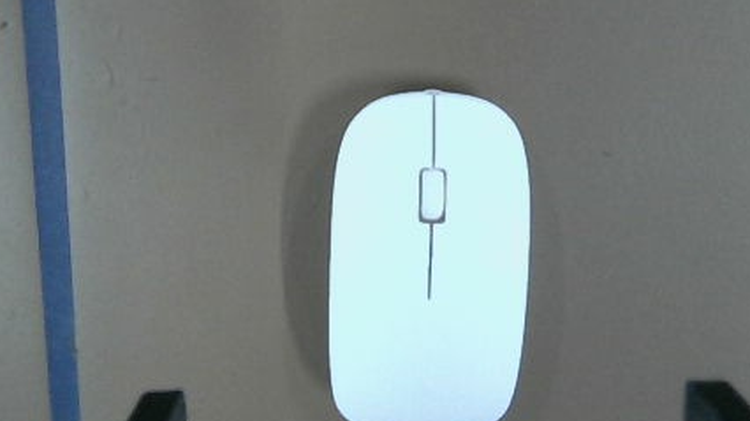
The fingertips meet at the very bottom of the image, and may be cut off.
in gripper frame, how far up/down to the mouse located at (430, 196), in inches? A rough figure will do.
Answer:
You'd move 1 in up.
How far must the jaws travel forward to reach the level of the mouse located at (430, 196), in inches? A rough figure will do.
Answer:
Around 3 in forward.
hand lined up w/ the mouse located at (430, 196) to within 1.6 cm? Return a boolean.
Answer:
false
